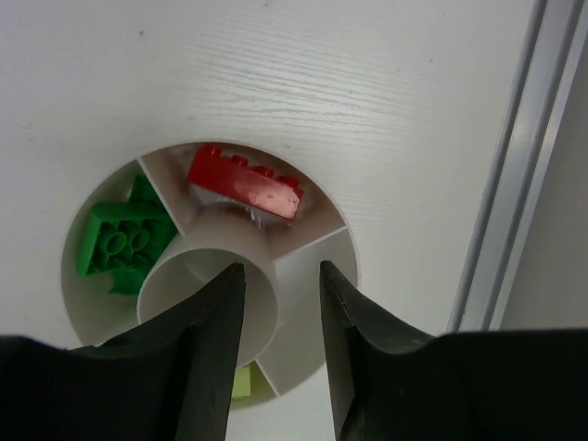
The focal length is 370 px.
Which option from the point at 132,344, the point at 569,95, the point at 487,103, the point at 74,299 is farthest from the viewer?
the point at 569,95

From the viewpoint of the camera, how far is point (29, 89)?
0.237 m

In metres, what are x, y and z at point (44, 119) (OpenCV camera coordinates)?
(-0.166, -0.067, 0.242)

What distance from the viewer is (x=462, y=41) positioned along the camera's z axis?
261mm

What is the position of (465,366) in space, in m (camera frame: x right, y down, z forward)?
(0.015, 0.013, 0.033)

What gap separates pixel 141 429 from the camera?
0.187ft

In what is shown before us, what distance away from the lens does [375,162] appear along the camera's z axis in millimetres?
275

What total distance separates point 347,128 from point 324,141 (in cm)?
1.9

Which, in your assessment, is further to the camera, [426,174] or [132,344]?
[426,174]

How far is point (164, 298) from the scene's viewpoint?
181mm

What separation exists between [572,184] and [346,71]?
0.708ft

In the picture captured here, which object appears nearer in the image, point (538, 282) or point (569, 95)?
point (569, 95)

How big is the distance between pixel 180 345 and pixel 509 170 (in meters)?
0.320

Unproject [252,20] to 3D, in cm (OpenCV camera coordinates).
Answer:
(-2.7, -13.2, 24.2)

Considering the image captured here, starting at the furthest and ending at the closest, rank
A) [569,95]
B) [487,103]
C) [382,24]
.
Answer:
[569,95], [487,103], [382,24]

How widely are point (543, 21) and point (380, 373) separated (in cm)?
33.9

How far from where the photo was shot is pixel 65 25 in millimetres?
231

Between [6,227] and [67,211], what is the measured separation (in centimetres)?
4.3

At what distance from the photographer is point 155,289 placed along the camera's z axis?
172mm

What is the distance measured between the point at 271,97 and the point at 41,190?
0.565 ft

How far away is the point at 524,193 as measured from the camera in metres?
0.315

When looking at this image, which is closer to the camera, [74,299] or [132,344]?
[132,344]

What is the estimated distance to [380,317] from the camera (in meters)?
0.089
